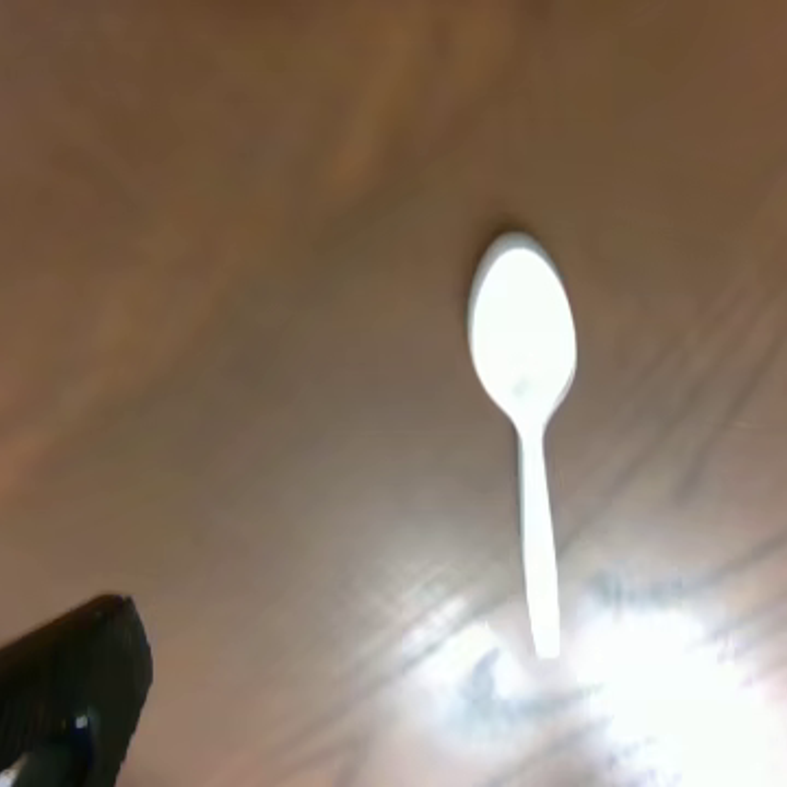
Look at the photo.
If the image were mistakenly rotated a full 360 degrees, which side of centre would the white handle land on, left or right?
right

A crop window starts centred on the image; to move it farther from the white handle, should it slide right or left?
left

